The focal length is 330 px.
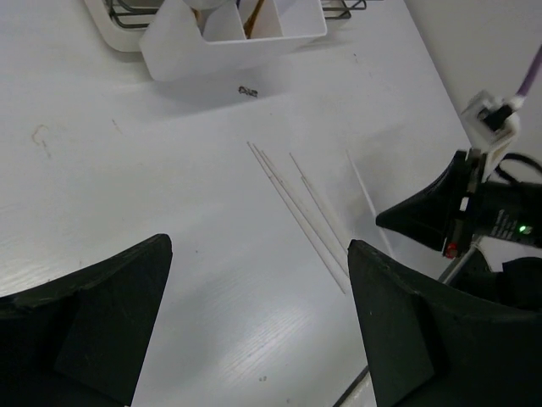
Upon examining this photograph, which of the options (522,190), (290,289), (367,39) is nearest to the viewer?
(522,190)

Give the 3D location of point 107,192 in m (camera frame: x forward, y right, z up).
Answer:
(0.305, -0.150, 0.013)

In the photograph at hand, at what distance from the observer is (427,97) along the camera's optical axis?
70.1 centimetres

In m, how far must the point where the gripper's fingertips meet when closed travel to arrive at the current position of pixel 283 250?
0.253

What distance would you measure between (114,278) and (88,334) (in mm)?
18

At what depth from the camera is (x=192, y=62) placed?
282mm

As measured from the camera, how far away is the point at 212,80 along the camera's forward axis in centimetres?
40.1

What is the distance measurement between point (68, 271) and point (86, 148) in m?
0.111

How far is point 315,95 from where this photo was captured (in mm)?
500

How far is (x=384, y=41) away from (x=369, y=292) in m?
0.677

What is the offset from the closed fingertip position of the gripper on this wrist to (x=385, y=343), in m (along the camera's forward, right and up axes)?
(-0.050, 0.040, -0.024)

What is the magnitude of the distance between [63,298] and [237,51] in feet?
0.858

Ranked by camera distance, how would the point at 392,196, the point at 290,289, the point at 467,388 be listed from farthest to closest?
the point at 392,196 > the point at 290,289 > the point at 467,388

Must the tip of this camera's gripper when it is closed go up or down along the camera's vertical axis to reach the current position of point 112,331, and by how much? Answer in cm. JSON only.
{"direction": "down", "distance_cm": 2.0}

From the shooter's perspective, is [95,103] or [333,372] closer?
[95,103]

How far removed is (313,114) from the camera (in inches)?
19.18

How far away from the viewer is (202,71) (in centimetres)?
33.3

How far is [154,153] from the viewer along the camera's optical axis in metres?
0.338

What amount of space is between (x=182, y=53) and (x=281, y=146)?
193mm

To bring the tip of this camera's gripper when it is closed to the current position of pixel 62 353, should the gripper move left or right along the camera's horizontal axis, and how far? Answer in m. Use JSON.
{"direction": "left", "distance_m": 0.040}

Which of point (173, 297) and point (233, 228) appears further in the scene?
point (233, 228)

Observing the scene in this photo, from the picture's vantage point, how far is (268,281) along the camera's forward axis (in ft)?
1.235

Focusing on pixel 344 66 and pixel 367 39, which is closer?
pixel 344 66

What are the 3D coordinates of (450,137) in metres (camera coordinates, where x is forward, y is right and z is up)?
(0.714, 0.387, 0.148)

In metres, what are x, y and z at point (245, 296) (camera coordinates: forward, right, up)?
(0.357, -0.028, -0.096)

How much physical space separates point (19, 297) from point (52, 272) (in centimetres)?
22.4

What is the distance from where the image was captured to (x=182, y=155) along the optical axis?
1.166 ft
